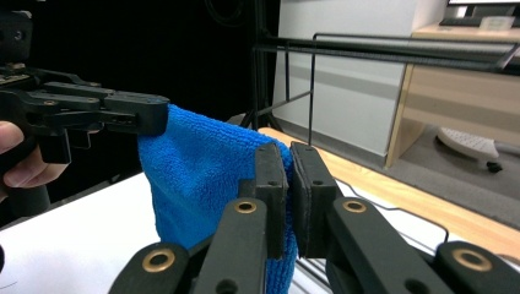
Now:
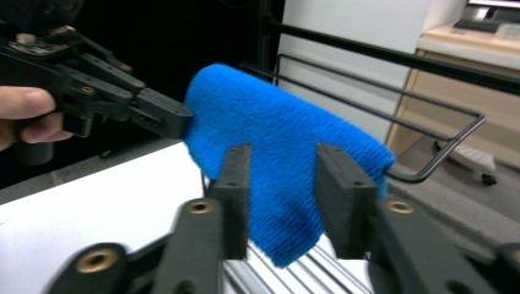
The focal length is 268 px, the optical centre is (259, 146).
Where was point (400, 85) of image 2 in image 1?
[397, 83]
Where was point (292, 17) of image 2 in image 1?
[285, 32]
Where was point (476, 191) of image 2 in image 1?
[484, 179]
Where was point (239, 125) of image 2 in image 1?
moved
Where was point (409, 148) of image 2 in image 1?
[411, 146]
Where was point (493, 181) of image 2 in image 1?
[499, 168]
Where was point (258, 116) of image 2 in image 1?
moved
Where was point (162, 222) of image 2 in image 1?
hidden
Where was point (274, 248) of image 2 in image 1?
moved
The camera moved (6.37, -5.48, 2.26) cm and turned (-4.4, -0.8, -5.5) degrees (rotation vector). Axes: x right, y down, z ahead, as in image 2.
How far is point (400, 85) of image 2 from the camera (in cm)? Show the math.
Same point in image 1: (397, 83)
Lens distortion: small
Without the rotation = (397, 83) rotated by (4.4, 0.8, 5.5) degrees = (411, 75)
Parallax in x = 411 - 400 = 11 px
Pixels from centre = 411 - 259 = 152 px
Depth = (focal length * move right - pixels from centre * move ahead) / parallax = (268 * 6.37 - 152 * 2.26) / 11 = (1707.16 - 343.52) / 11 = 1363.64 / 11 = 124.0 cm
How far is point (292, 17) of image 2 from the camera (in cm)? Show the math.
Same point in image 1: (285, 32)
Lens distortion: small
Without the rotation = (285, 32) rotated by (4.4, 0.8, 5.5) degrees = (302, 10)
Parallax in x = 302 - 292 = 10 px
Pixels from centre = 302 - 259 = 43 px
Depth = (focal length * move right - pixels from centre * move ahead) / parallax = (268 * 6.37 - 43 * 2.26) / 10 = (1707.16 - 97.18) / 10 = 1609.98 / 10 = 161.0 cm
